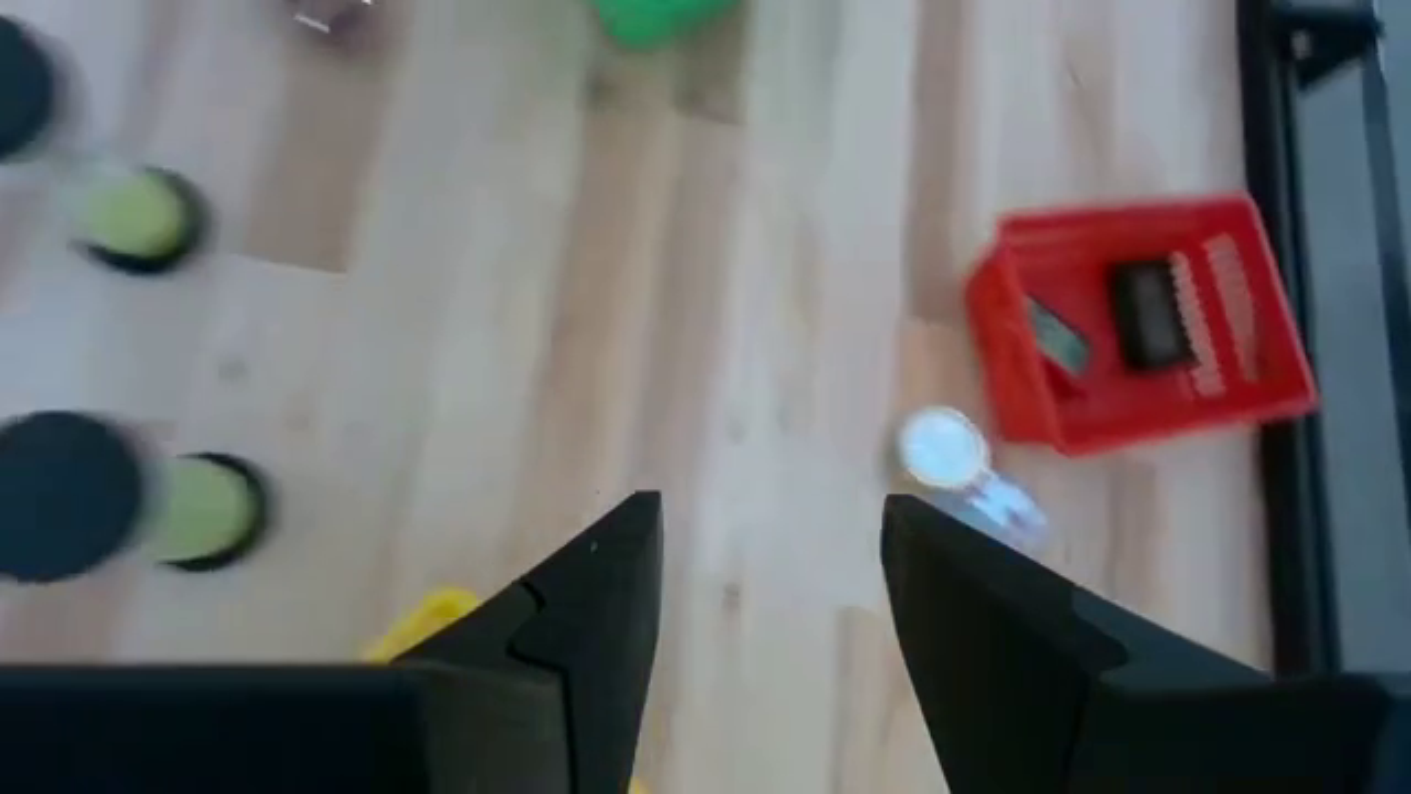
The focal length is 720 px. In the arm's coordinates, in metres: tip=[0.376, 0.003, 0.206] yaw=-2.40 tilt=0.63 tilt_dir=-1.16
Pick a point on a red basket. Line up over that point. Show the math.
Red basket: pixel (1246, 382)
Spot straight below the gripper: (616, 550)
Error right in the picture ≈ 0.319 m
Error up in the picture ≈ 0.086 m
Picture right, in the arm's axes = (cos(yaw), sin(yaw)) = (cos(-2.40), sin(-2.40)) = (-0.737, -0.675)
Picture up, in the arm's axes = (-sin(yaw), cos(yaw)) = (0.675, -0.737)
Move = error right · picture right + error up · picture up = 0.319 · (-0.737, -0.675) + 0.086 · (0.675, -0.737) = (-0.177, -0.279) m
Goal = tip + move = (0.376, 0.003) + (-0.177, -0.279) = (0.199, -0.276) m
Length of the move = √((-0.177)² + (-0.279)²) = 0.330 m
Lined up before the move (within 0.02 m)? 0.330 ≥ 0.02, so no
